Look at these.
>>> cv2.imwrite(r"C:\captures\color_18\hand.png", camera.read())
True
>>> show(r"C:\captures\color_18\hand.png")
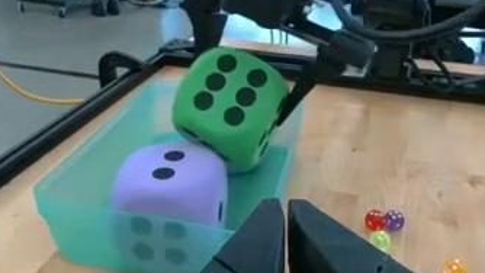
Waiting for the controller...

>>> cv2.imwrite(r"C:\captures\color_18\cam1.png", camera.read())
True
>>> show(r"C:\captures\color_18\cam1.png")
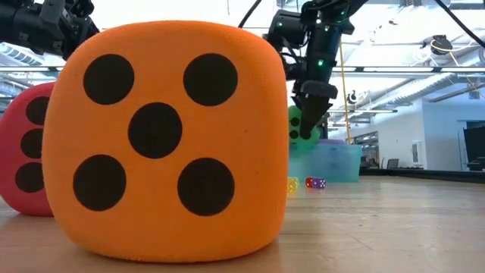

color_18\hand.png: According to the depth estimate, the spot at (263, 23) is 339 mm from the camera.
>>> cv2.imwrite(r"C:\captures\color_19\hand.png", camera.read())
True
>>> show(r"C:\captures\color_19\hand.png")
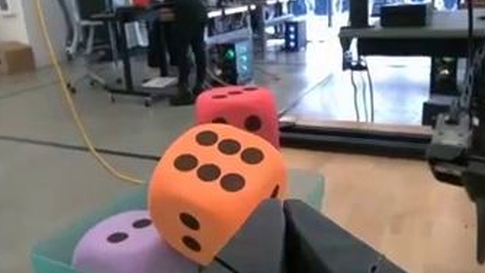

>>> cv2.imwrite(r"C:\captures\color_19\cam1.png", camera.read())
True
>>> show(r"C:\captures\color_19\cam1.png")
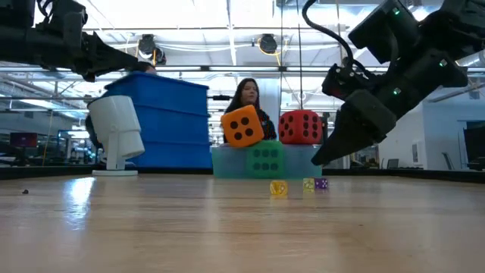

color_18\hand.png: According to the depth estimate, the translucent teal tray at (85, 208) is 334 mm from the camera.
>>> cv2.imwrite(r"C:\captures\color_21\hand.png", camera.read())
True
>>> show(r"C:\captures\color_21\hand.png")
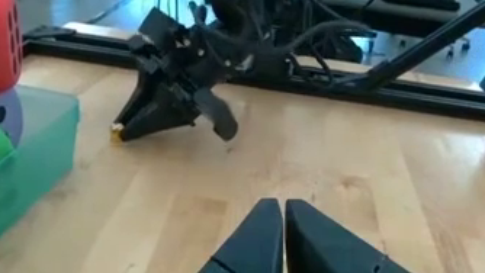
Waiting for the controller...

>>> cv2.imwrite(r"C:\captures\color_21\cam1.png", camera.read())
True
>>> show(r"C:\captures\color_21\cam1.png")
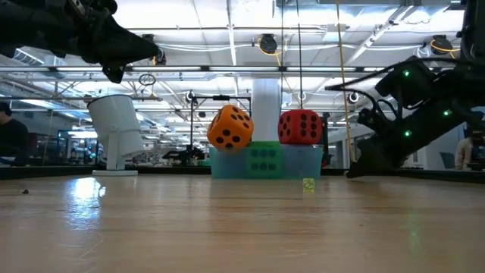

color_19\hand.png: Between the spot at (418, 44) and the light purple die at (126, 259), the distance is 920 mm.
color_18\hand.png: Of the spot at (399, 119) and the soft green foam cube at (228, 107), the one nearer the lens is the soft green foam cube at (228, 107).
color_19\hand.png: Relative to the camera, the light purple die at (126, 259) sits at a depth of 360 mm.
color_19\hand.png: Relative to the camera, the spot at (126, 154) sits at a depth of 3165 mm.
